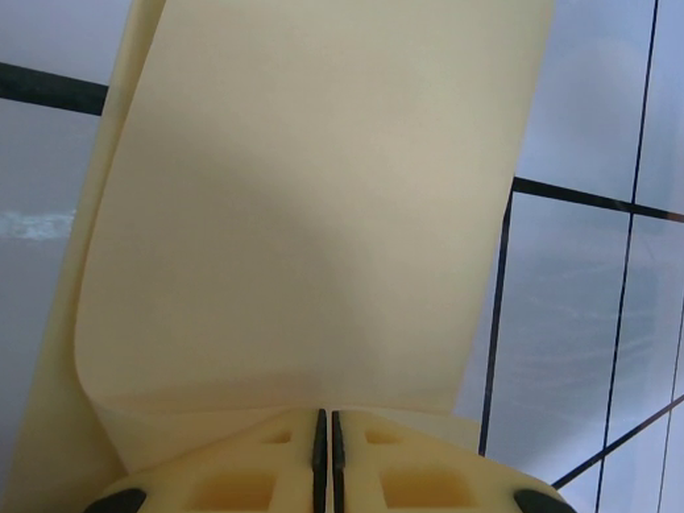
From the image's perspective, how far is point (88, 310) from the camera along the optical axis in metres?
0.067

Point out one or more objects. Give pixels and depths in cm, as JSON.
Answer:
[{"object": "sheet", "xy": [324, 187], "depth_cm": 9.3}]

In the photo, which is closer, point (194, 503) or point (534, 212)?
point (194, 503)

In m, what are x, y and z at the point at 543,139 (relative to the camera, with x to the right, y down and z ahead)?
(0.058, -0.034, 0.150)

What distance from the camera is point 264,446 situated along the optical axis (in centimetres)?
7.5

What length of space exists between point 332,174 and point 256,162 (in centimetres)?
1.7

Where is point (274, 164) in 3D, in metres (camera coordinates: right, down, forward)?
(-0.011, -0.015, 0.085)

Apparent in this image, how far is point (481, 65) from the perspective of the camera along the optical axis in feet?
0.407

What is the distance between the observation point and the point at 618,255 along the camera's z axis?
0.204 metres

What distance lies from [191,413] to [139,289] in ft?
0.071

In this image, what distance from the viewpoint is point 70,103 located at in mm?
62

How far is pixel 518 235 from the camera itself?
0.481 ft

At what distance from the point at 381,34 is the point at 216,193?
1.87 inches

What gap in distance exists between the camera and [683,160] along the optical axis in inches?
9.96

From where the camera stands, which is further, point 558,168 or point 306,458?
point 558,168

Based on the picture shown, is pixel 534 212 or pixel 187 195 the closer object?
pixel 187 195

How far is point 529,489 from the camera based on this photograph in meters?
0.065

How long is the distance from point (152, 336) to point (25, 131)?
3.1cm
